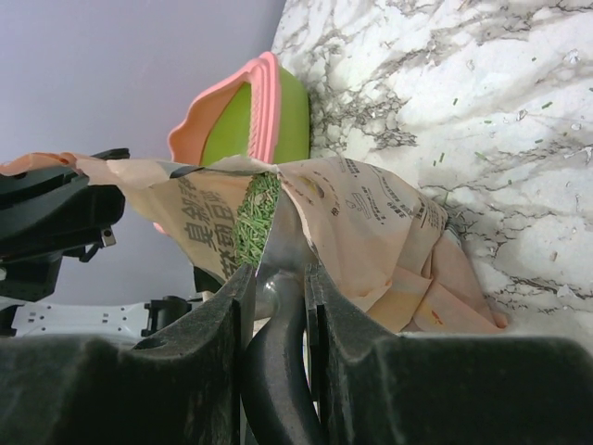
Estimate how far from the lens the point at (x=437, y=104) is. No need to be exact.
around 350 millimeters
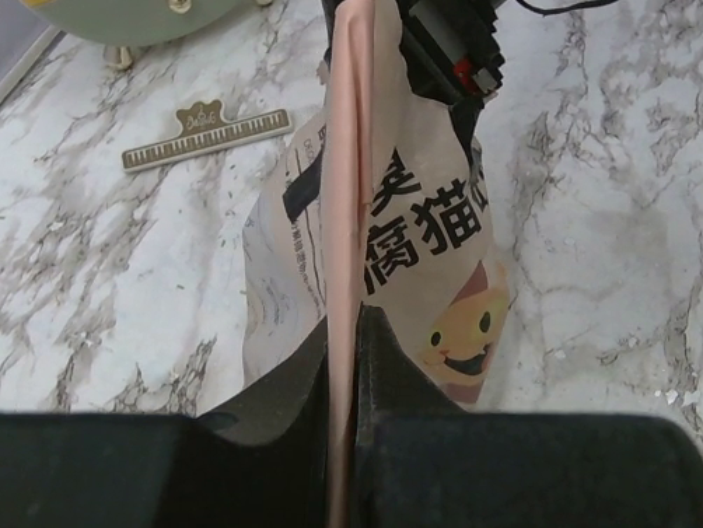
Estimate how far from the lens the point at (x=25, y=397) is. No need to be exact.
around 398 millimeters
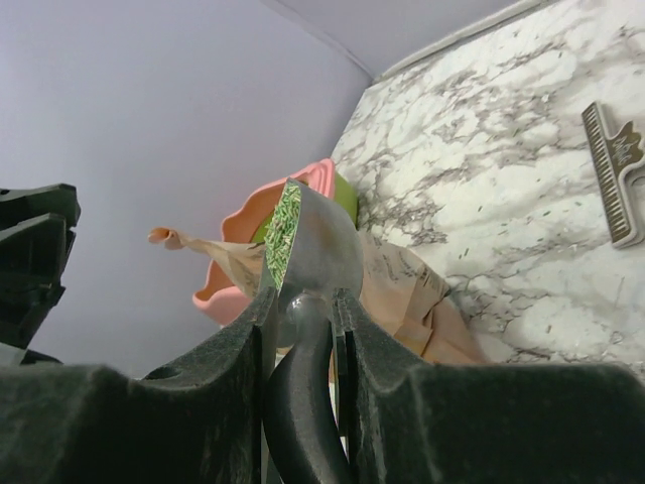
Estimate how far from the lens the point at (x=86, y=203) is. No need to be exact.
around 838 millimeters
